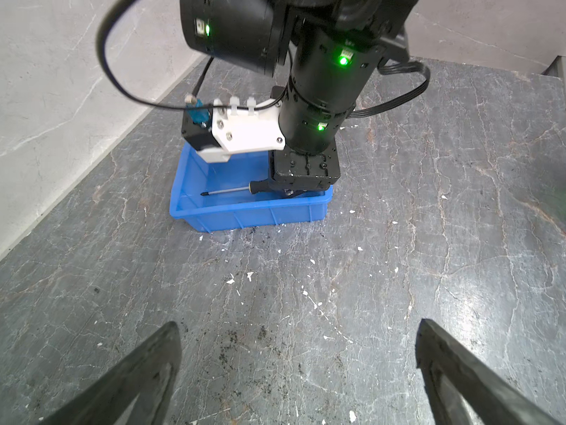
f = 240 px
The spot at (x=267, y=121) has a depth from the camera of 226 millimetres.
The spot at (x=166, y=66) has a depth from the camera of 544 millimetres.
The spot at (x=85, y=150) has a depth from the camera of 460 millimetres.
